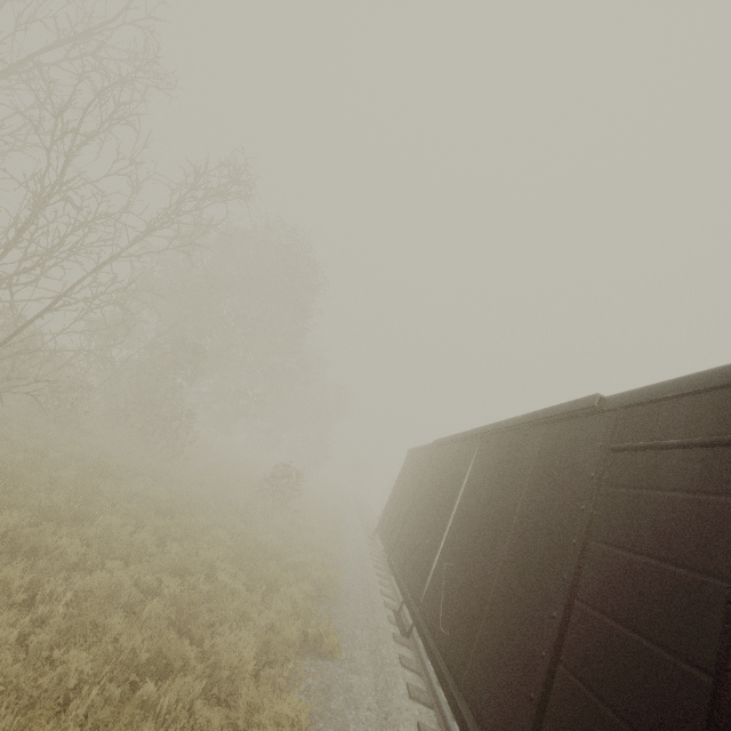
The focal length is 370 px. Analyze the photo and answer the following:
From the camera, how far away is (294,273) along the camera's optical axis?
80.9 feet

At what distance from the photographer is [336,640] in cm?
676

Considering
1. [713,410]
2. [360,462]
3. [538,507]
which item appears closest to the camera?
[713,410]

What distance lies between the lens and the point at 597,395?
12.8 feet

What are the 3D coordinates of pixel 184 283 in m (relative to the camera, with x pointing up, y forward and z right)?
(4.56, 20.39, -10.10)

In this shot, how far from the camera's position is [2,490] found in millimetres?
7398

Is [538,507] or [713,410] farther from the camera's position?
[538,507]

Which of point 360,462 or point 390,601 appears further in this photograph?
point 360,462

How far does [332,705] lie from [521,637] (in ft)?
11.4

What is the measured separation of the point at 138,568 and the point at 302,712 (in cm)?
402

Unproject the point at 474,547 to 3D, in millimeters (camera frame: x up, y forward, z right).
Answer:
(-2728, 5473, 1633)

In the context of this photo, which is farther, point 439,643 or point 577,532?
point 439,643

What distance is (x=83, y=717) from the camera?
358cm

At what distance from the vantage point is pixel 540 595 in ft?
11.9

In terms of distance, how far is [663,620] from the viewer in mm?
2375

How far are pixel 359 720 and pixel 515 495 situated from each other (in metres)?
3.99

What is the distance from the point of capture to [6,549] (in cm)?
573

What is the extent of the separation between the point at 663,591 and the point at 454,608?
3.48 meters

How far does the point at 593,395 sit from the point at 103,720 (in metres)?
6.37

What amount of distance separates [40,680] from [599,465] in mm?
6198

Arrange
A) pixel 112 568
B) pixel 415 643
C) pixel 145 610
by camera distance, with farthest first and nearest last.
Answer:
pixel 415 643 → pixel 112 568 → pixel 145 610

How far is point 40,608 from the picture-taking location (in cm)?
494
